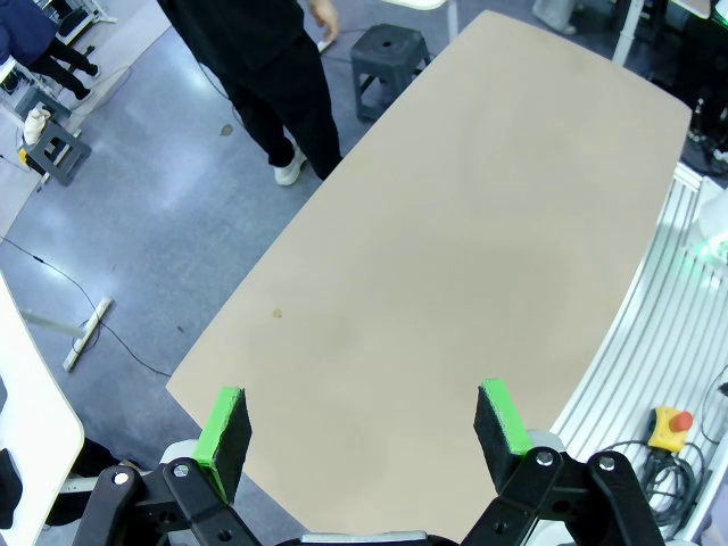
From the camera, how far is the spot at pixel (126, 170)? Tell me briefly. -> Close to 2.255 metres.
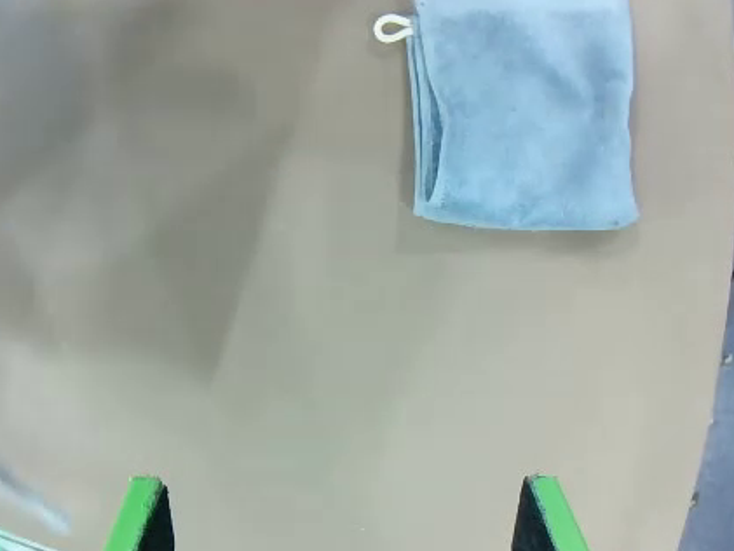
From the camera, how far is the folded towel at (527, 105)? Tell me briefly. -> Close to 0.443 metres.
